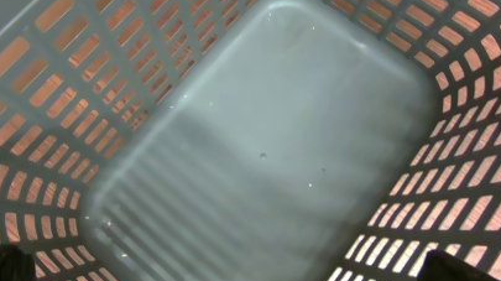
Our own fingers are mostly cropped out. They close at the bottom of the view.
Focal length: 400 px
Along the direction of approach, how far does the grey basket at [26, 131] lie ahead of the tips (inches)?
5.7 inches

Tell me the sideways offset of the grey basket relative to the end effector. Answer in inches.
left: 4.6 inches

